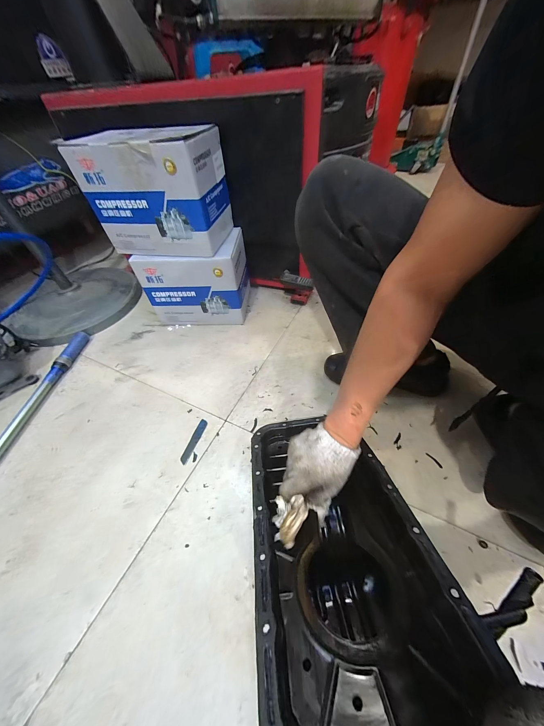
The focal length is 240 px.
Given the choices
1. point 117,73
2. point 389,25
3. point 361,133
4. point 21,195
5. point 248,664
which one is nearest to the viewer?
point 248,664

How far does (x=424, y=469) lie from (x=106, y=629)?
22.70 inches

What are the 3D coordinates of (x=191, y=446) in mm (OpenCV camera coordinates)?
(-174, 182, 510)

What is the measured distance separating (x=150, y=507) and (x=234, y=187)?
2.573ft

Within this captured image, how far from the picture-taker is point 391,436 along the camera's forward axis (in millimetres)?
499

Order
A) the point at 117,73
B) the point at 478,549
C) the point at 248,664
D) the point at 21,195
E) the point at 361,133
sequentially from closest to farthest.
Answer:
the point at 248,664
the point at 478,549
the point at 361,133
the point at 117,73
the point at 21,195

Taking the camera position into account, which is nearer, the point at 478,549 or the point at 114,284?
the point at 478,549

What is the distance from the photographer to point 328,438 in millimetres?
363

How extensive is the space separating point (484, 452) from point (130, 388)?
2.632 feet

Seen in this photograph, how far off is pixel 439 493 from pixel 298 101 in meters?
0.82

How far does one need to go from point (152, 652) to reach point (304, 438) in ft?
1.18

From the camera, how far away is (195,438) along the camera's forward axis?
521 millimetres

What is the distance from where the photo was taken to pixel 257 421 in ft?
1.77

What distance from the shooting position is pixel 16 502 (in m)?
0.46

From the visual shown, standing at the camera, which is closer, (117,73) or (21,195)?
(117,73)

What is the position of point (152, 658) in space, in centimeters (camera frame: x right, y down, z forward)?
(-16.3, 40.6, 32.1)

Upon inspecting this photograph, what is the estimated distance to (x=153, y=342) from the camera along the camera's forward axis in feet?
2.43

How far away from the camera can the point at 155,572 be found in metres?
0.38

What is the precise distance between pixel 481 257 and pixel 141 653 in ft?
2.08

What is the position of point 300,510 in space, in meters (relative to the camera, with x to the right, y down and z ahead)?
(0.037, 0.196, 0.313)

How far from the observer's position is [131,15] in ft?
2.11

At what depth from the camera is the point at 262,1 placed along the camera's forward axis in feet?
1.46

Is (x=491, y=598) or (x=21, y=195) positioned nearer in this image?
(x=491, y=598)
